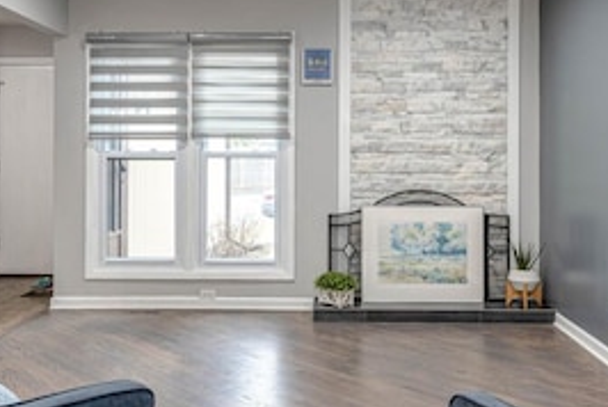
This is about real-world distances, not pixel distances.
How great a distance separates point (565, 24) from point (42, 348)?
4.18m

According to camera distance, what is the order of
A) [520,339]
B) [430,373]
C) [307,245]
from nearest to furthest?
1. [430,373]
2. [520,339]
3. [307,245]

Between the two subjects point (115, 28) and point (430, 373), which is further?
point (115, 28)

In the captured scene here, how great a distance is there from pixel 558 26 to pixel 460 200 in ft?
4.98

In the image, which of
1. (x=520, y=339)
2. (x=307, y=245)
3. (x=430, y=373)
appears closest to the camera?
(x=430, y=373)

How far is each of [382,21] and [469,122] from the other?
1069mm

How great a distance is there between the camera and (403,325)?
5.14m

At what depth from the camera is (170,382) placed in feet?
12.4

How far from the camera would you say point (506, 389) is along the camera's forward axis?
12.1ft

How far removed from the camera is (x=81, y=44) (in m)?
5.58

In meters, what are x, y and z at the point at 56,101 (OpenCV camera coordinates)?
(-2.02, -0.84, 5.61)

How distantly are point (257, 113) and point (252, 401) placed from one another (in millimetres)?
2711

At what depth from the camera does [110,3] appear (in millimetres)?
5563

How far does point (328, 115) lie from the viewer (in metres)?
5.54

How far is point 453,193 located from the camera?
5.52 metres

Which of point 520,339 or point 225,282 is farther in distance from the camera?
point 225,282

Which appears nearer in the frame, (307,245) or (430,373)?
(430,373)

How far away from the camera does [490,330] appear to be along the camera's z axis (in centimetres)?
502

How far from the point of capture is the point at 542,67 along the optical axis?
5360 mm

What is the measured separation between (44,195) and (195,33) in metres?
2.64

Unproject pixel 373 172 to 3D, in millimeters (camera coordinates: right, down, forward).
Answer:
(566, -260, 5538)

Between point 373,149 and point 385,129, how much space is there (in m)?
0.19

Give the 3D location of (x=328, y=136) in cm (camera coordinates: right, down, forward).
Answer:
(20, -56, 554)
